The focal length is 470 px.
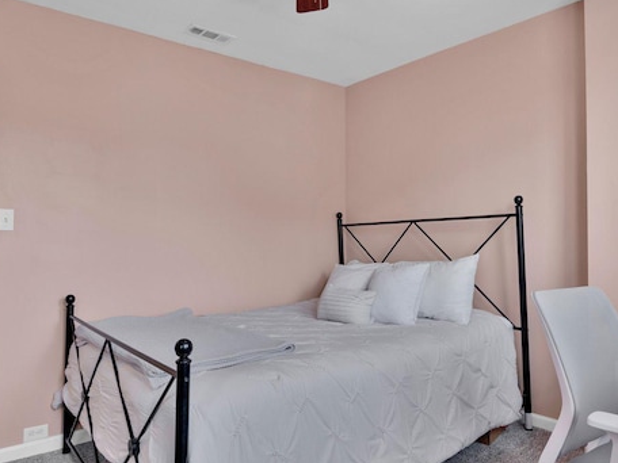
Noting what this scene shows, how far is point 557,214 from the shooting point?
9.28ft

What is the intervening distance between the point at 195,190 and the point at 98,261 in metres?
0.80

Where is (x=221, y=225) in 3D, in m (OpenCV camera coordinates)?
(-0.62, -0.04, 3.30)

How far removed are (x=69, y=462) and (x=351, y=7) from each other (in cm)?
294

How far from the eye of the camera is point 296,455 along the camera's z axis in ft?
5.30

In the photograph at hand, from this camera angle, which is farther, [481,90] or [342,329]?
[481,90]

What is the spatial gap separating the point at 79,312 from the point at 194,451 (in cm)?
162

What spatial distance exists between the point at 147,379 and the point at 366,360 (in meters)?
0.89

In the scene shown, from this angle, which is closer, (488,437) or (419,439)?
(419,439)

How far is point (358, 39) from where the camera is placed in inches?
125

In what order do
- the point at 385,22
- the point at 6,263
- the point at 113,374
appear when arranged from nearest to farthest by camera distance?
the point at 113,374 → the point at 6,263 → the point at 385,22

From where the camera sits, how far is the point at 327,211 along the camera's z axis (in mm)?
3987

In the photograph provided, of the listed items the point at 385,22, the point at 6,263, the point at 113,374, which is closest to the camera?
the point at 113,374

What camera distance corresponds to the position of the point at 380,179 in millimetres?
3826

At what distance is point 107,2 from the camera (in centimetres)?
256

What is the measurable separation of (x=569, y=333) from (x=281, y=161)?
8.50ft

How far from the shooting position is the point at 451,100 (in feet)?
11.0

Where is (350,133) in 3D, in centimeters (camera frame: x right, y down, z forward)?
(35, -85, 409)

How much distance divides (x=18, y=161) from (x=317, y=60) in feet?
7.00

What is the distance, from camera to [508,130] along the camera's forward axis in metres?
3.06

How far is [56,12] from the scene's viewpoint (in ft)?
8.61

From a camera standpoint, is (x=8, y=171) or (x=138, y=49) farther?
(x=138, y=49)

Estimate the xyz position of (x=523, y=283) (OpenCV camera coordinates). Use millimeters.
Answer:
(1288, 315, 2901)
